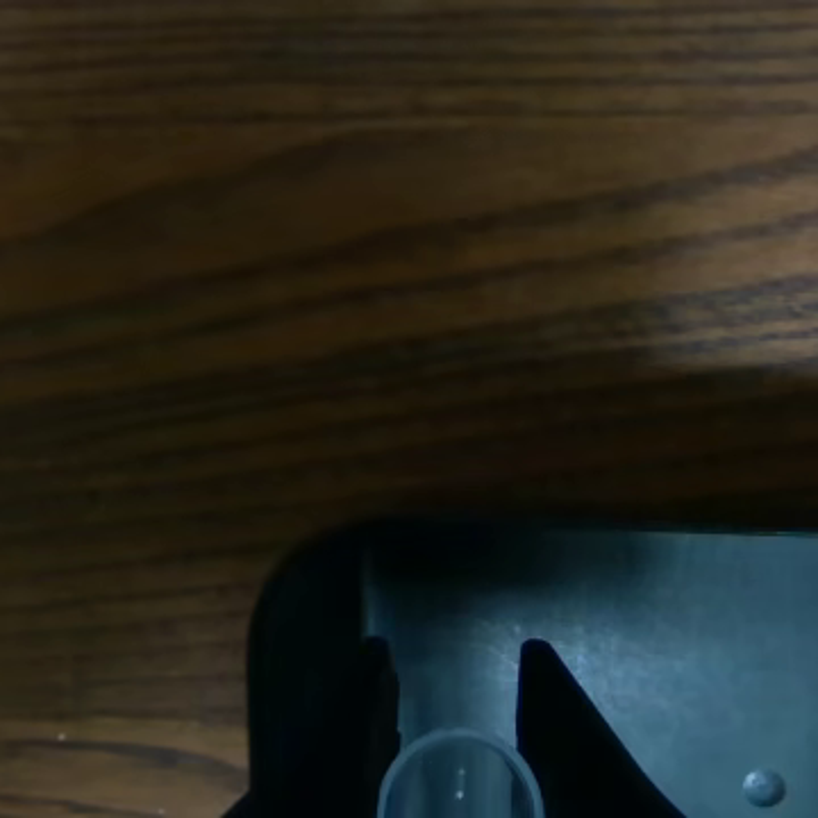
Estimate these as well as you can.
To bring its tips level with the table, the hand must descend 6 centimeters.
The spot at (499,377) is 0 centimeters above the table.
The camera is 15 centimeters above the table.
